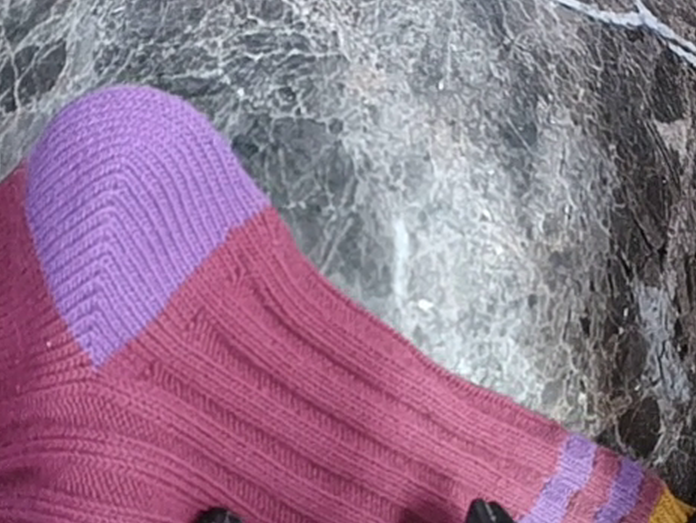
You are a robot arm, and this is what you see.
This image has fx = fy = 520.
closer: pixel 349,107 or pixel 695,137	pixel 349,107
estimated depth of pixel 474,232	11.3 centimeters
pixel 45,259 range from camera	7.8 centimeters
Euclidean pixel 199,445–pixel 89,382	2.3 centimeters
depth reading for pixel 118,136	7.9 centimeters
depth of pixel 199,445	8.7 centimeters
sensor-to-pixel 89,382 distance	8.0 centimeters
